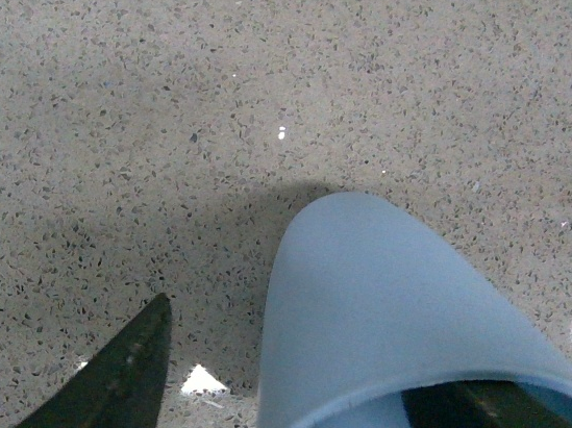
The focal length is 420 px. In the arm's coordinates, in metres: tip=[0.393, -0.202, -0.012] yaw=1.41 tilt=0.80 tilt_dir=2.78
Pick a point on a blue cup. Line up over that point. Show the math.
Blue cup: pixel (374, 311)
Where the gripper would land: (274, 322)
Gap right in the image ≈ 0.013 m
Gap up in the image ≈ 0.001 m
Image right, in the arm's axes = (cos(yaw), sin(yaw)) = (cos(1.41), sin(1.41)) = (0.160, 0.987)
Image up, in the arm's axes = (-sin(yaw), cos(yaw)) = (-0.987, 0.160)
Move = gap right × image right + gap up × image up = 0.013 × (0.160, 0.987) + 0.001 × (-0.987, 0.160) = (0.001, 0.013) m
Goal = tip + move = (0.393, -0.202) + (0.001, 0.013) = (0.394, -0.189) m
Length of the move = √(0.001² + 0.013²) = 0.013 m
Lined up before moving (within 0.02 m)? 0.013 < 0.02, so yes
